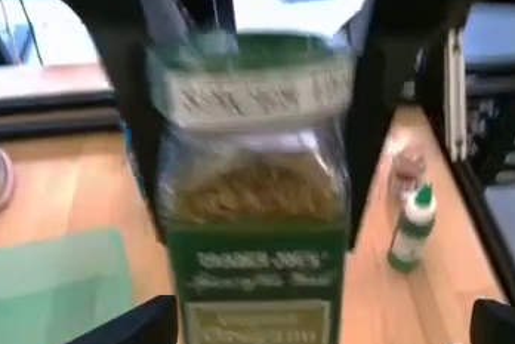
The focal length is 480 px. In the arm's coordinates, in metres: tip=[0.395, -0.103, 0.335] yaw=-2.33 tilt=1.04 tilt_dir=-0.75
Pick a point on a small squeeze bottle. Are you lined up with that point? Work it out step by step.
Small squeeze bottle: at (416, 217)
Spot straight below the gripper: (319, 343)
Offset right in the picture ≈ 0.116 m
Offset up in the picture ≈ 0.245 m
Picture right, in the arm's axes = (cos(yaw), sin(yaw)) = (cos(-2.33), sin(-2.33)) = (-0.688, -0.725)
Picture up, in the arm's axes = (-sin(yaw), cos(yaw)) = (0.725, -0.688)
Move = offset right · picture right + offset up · picture up = 0.116 · (-0.688, -0.725) + 0.245 · (0.725, -0.688) = (0.098, -0.253) m
Target = tip + move = (0.395, -0.103) + (0.098, -0.253) = (0.493, -0.356) m
Length of the move = √(0.098² + (-0.253)²) = 0.271 m
Lined up (within 0.02 m)? 0.271 ≥ 0.02, so no
